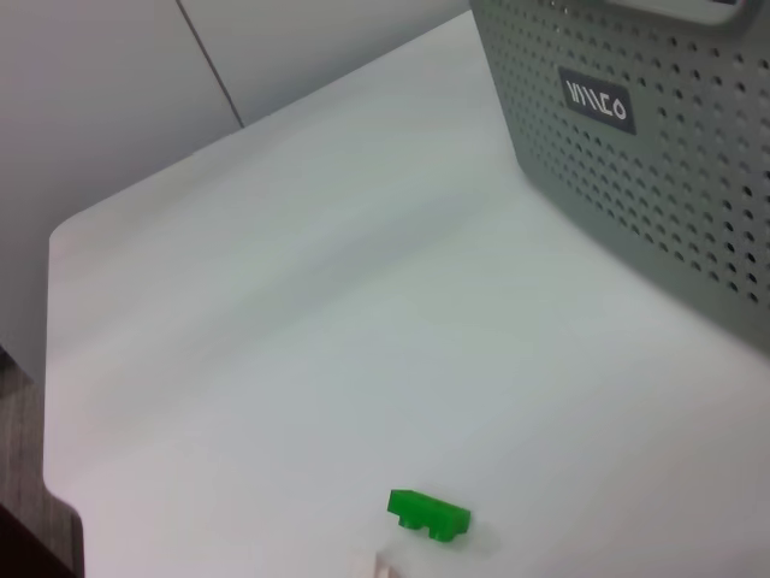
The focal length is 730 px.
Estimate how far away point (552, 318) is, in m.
0.382
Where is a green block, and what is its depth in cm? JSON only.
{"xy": [418, 511], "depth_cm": 30.3}
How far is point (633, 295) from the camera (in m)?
0.374
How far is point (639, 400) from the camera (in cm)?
32.3
